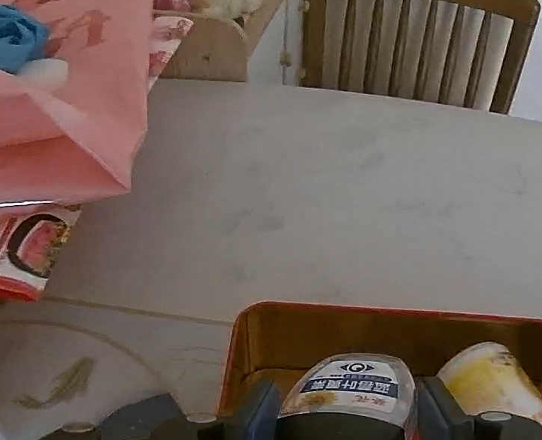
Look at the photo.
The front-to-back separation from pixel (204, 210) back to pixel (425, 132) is 9.1 cm.
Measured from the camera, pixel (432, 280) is 36.0 cm away.
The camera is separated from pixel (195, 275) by 36.4 cm.
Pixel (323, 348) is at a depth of 27.6 cm.
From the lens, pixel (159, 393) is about 29.3 cm away.
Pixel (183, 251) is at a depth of 38.1 cm.
